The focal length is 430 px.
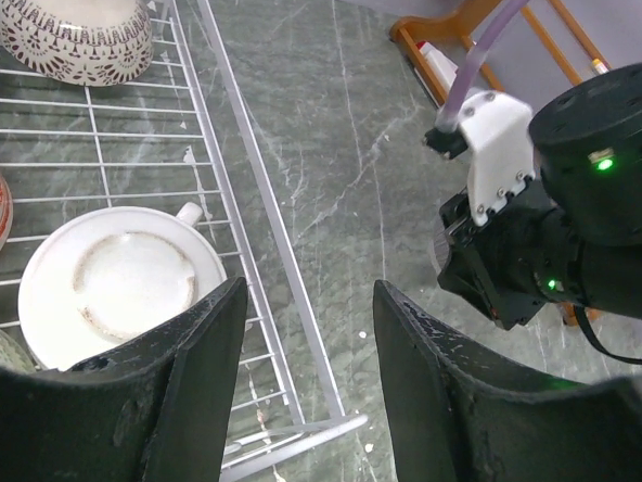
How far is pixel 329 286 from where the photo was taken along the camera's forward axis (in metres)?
0.402

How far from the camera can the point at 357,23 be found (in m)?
0.630

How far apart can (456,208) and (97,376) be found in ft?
0.822

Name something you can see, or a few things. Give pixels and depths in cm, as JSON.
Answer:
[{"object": "small handle", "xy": [190, 214], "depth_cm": 27.0}, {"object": "patterned bowl", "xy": [72, 22], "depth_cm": 28.5}, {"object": "rack", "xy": [262, 190], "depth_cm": 28.6}]

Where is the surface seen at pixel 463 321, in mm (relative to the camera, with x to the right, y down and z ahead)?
(156, 88, 467)

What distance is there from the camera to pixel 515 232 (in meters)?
0.264

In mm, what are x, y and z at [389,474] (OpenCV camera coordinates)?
(57, 193, 351)

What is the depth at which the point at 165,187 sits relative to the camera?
14.26 inches

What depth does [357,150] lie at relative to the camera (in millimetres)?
505

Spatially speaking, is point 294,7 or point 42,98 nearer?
point 42,98

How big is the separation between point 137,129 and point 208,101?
0.278 ft

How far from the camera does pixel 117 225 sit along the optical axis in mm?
234

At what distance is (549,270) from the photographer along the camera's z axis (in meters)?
0.243

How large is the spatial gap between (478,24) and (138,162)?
628 mm

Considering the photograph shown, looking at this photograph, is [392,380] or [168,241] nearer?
[392,380]

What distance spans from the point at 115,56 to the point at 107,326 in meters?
0.213

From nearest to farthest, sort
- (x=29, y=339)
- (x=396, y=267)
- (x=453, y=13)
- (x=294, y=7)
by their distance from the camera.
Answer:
(x=29, y=339), (x=396, y=267), (x=294, y=7), (x=453, y=13)

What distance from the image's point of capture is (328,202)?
1.464ft
